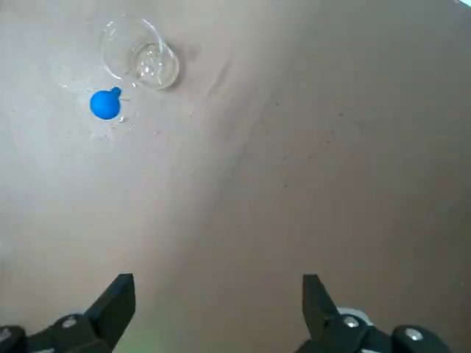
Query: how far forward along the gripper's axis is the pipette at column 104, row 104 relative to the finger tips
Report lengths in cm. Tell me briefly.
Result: About 19.5cm along the axis.
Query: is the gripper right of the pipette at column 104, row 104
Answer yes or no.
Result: yes
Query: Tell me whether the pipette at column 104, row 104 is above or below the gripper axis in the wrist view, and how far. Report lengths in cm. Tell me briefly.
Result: That's 12.0cm up, gripper frame.
